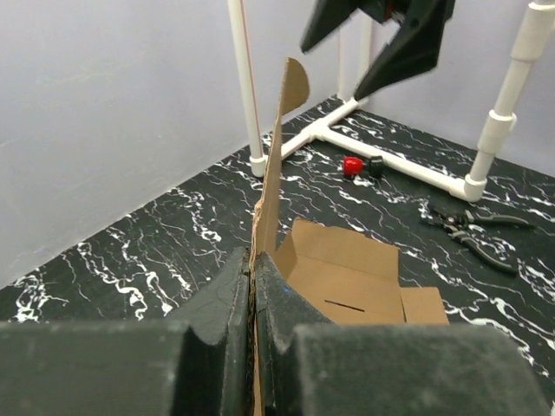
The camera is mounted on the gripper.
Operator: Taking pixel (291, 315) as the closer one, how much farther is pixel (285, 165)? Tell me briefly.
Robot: Around 75cm, I think.
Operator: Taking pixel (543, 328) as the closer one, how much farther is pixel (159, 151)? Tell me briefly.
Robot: Around 24cm, I think.
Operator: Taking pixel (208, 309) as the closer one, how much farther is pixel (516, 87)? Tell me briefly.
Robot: Around 46cm, I think.
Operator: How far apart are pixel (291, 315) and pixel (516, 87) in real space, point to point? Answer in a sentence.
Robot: I'd say 60cm.
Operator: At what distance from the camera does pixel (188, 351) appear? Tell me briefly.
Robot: Depth: 4cm.
